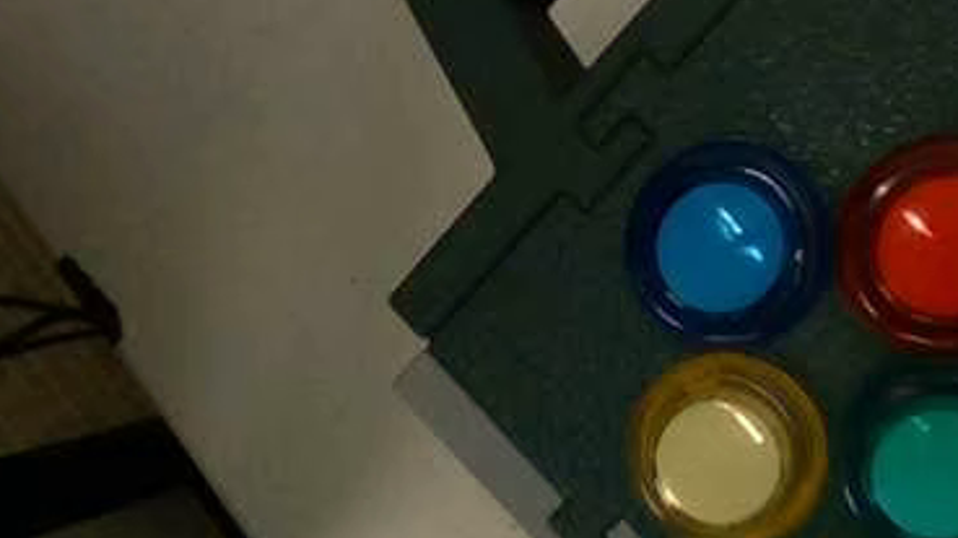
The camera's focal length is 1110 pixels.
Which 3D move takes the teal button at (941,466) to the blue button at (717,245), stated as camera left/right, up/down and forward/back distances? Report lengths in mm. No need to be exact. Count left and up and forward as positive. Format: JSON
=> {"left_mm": 32, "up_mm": 33, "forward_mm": 4}
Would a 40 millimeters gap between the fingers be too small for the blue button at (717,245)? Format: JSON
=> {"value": false}
